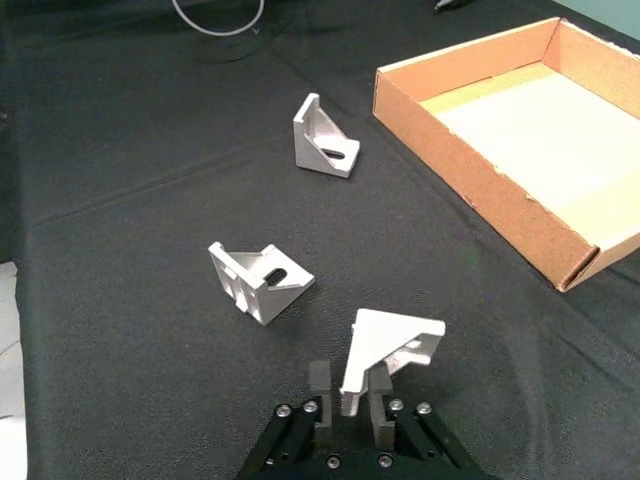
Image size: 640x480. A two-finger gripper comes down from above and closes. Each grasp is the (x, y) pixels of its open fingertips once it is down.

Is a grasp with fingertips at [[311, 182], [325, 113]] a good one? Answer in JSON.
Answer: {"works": true}

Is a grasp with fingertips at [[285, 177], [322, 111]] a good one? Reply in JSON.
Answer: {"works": true}

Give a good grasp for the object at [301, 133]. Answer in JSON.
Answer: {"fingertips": [[283, 180], [352, 116]]}

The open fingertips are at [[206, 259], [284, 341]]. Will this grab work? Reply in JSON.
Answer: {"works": true}

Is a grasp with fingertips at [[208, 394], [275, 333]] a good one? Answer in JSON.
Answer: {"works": false, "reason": "finger_hits_object"}

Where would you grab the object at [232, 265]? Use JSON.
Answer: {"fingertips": [[215, 240], [305, 341]]}

